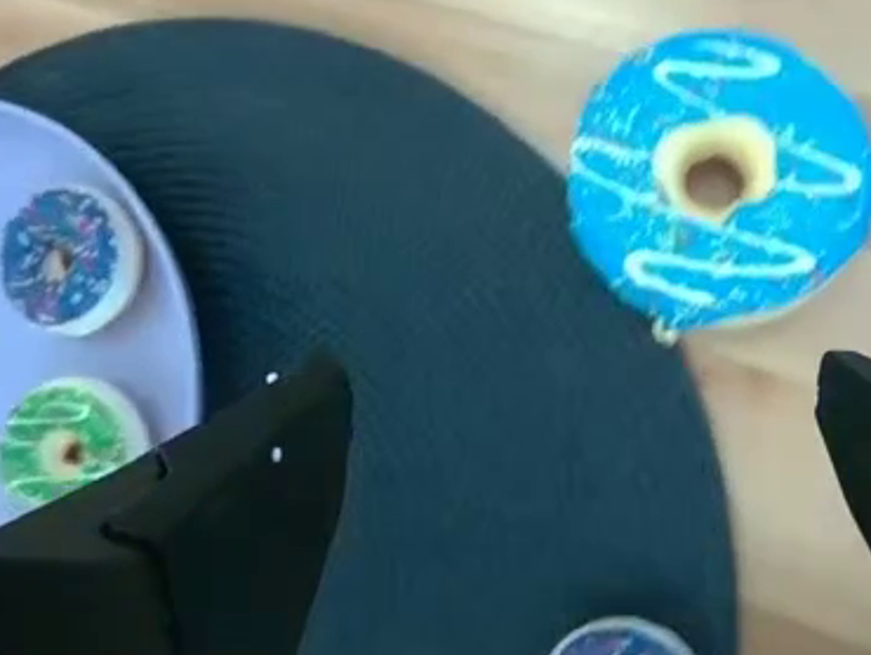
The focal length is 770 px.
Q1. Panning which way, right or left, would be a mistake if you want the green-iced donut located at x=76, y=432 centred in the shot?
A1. Right

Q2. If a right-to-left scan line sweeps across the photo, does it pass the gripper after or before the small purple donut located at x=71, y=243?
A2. Before

